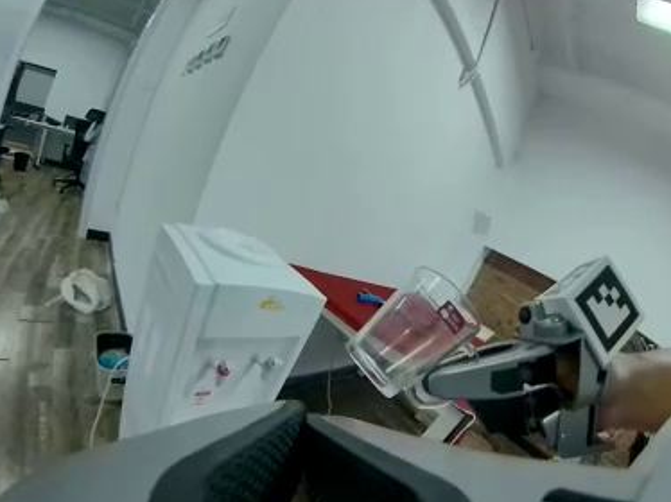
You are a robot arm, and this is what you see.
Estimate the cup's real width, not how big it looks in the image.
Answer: 6.9 cm
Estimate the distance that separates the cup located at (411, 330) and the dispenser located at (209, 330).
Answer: 31.4 cm
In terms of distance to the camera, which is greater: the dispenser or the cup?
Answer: The dispenser
